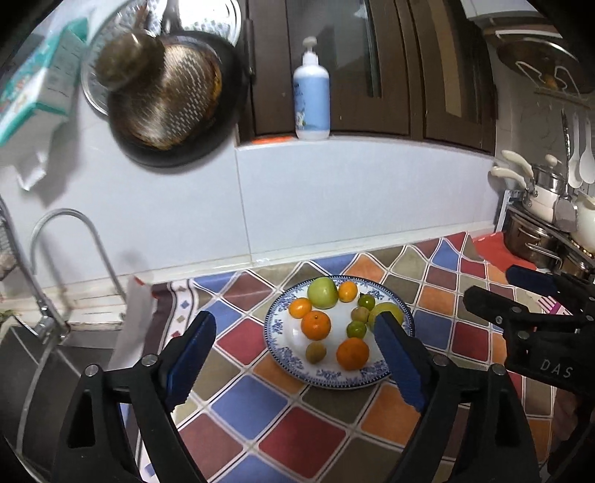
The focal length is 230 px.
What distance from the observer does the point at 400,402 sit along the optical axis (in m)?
0.20

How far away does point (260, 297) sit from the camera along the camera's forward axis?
1.298ft

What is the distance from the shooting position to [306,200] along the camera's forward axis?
384mm

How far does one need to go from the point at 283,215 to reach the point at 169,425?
363 mm

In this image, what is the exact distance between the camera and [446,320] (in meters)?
0.30

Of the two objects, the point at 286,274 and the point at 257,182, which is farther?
the point at 286,274

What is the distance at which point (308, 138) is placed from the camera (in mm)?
348

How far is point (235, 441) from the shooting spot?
17.8cm

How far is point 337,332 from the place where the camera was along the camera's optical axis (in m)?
0.31

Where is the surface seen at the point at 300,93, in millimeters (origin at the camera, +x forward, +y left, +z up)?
(305, -8, 256)

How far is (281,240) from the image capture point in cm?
41.1

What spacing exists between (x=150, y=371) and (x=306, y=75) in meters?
0.40

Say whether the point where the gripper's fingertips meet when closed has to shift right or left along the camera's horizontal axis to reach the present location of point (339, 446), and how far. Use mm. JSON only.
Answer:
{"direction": "right", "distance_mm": 46}

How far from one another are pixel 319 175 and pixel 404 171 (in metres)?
0.18

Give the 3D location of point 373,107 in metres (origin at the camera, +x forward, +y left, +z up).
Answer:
(0.383, -0.161, 0.299)

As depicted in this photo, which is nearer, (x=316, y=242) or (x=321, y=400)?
(x=321, y=400)

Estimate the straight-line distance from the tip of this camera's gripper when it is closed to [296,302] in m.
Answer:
0.21

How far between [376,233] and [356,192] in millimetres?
103

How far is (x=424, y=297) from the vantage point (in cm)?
35.9

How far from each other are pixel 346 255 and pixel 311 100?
0.28 m

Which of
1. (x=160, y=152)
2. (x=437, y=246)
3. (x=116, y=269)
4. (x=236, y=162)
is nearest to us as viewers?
(x=160, y=152)

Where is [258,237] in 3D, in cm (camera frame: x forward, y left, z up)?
(39.8, 6.4, 2.6)

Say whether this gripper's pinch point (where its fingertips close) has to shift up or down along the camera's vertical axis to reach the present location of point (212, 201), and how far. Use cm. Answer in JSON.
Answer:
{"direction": "up", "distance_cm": 11.8}

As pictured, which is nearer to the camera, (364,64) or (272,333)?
(272,333)

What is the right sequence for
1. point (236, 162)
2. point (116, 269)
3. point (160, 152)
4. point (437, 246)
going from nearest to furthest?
point (160, 152)
point (236, 162)
point (116, 269)
point (437, 246)

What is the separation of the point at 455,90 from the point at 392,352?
672 millimetres

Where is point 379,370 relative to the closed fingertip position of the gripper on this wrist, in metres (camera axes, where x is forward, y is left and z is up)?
(0.108, -0.104, -0.110)
